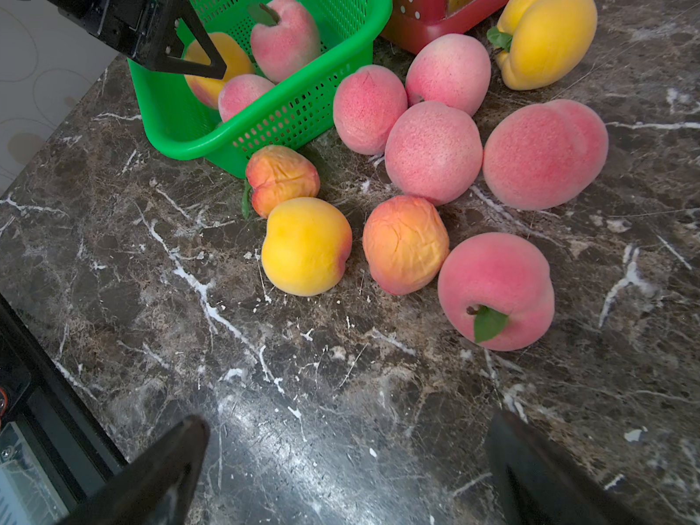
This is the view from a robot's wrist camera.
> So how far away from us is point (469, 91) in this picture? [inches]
Somewhere near 10.3 inches.
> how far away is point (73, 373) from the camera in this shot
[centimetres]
That's 33.9 centimetres.
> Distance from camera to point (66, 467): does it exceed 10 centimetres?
yes
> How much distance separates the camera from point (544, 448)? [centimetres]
Estimated at 7.7 centimetres.
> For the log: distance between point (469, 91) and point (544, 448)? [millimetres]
Somewhere around 270 millimetres.
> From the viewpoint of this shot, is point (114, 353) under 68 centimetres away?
yes
